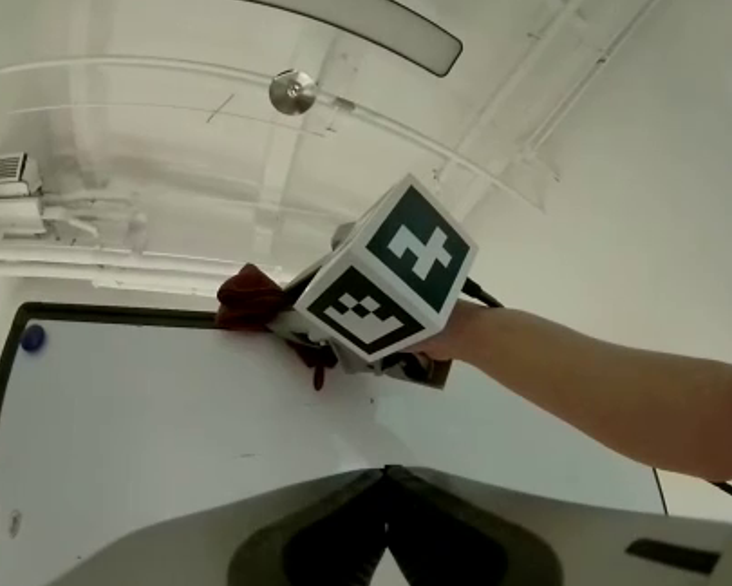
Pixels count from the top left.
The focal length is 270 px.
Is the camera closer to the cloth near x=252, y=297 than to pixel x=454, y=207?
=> Yes
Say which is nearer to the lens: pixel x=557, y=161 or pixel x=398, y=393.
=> pixel x=398, y=393
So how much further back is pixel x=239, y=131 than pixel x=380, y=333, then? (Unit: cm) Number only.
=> 170.9
